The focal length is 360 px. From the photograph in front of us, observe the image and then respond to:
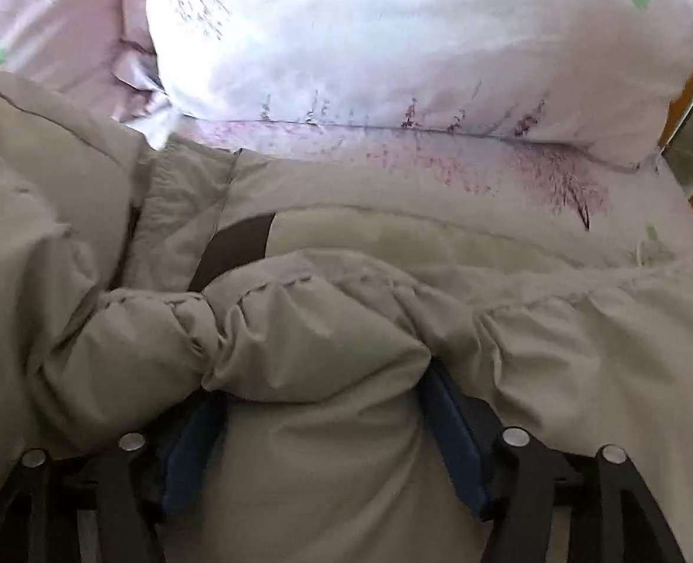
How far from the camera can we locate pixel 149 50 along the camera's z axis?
25.8 cm

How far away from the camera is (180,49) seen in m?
0.231

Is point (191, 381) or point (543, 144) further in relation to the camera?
point (543, 144)

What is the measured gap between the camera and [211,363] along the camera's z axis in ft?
0.285

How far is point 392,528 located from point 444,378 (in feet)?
0.153

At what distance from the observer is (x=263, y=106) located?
27.1cm

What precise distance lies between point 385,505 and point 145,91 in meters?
0.374

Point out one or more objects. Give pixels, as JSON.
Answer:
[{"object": "beige padded jacket", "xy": [2, 275]}]

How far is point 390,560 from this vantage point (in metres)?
0.079

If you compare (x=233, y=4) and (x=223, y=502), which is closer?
(x=223, y=502)

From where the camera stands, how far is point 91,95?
24.5 cm

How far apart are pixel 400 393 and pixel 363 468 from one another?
0.079 ft

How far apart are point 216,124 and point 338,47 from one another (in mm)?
128

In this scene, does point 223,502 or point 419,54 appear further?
point 419,54

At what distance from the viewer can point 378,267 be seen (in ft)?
0.368

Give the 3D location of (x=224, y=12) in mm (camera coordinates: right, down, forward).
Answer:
(-89, -204, 206)

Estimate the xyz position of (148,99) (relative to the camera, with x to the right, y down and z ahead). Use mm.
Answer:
(-191, -178, 281)

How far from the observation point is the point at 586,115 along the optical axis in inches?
10.02
